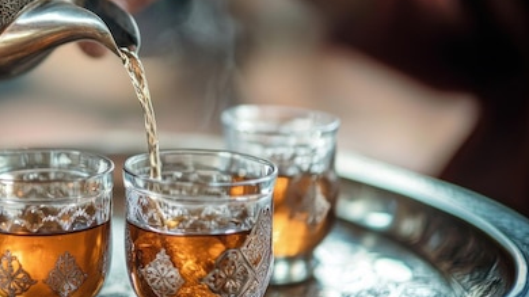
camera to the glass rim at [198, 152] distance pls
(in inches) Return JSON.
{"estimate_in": 26.2}

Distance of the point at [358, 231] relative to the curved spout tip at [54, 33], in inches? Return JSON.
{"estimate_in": 8.7}

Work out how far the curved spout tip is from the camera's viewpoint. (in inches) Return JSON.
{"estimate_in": 24.8}

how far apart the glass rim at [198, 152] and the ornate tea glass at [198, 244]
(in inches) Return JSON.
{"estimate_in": 3.0}

